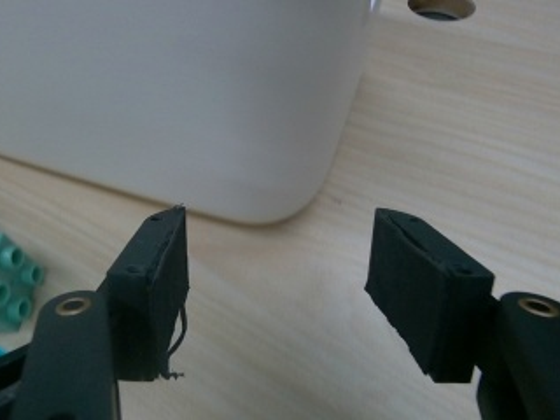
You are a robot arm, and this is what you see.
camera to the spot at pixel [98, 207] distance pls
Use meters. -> 0.189 m
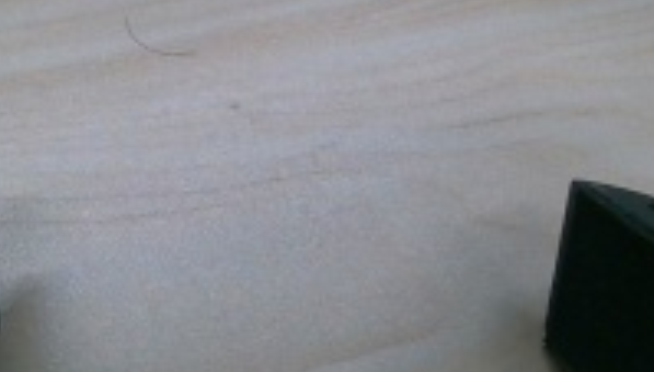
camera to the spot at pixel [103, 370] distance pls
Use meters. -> 0.092 m
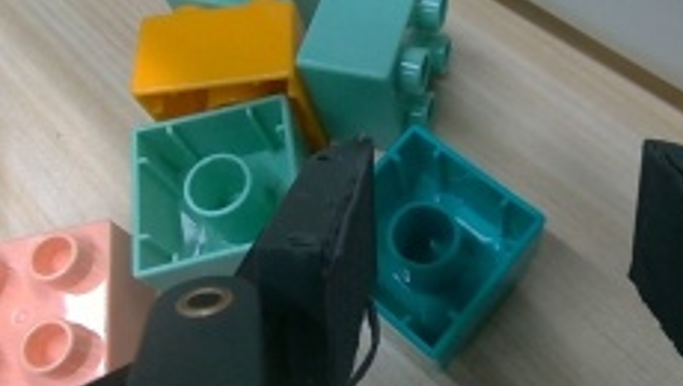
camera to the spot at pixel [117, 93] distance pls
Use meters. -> 0.169 m
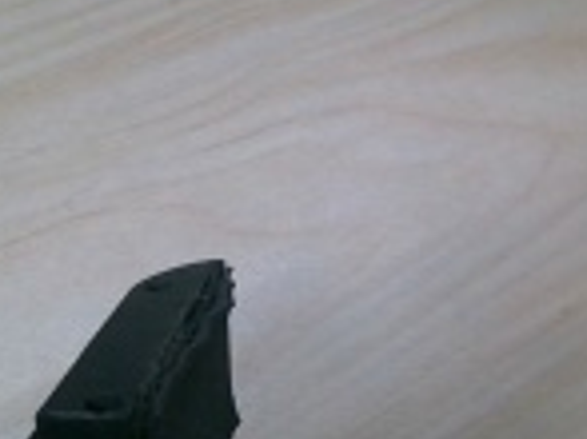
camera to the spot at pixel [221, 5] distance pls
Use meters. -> 0.164 m
